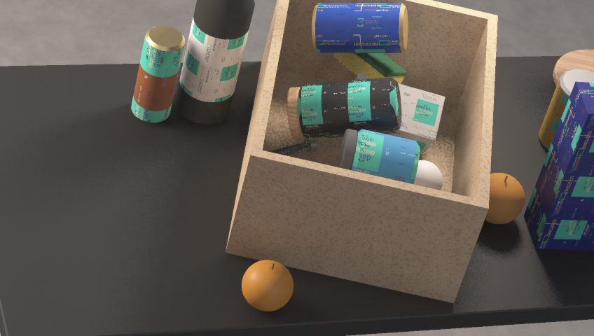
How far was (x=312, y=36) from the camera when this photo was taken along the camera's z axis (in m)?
2.82

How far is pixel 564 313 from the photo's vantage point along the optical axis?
8.638 ft

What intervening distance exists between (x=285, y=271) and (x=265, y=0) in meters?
1.75

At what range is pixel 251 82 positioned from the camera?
111.43 inches

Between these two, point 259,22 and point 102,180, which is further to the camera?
point 259,22

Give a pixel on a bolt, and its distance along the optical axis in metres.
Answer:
(298, 148), 2.724 metres

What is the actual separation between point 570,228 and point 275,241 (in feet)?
1.35

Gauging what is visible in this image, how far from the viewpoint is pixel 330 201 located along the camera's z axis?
2.49m

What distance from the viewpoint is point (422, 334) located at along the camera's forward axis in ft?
11.65

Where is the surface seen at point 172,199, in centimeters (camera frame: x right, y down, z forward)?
(-16.2, 4.1, 262.3)

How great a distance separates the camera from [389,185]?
2469 millimetres

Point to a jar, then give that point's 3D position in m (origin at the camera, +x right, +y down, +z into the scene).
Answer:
(380, 155), at (0.105, -0.016, 2.558)

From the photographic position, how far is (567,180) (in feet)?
8.57

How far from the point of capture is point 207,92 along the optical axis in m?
2.71

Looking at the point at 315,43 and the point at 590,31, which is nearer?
the point at 315,43

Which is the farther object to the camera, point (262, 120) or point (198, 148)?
point (198, 148)

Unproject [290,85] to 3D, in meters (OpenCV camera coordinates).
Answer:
(-0.009, -0.117, 2.840)

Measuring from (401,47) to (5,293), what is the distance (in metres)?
0.63

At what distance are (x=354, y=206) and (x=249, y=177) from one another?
0.14 meters
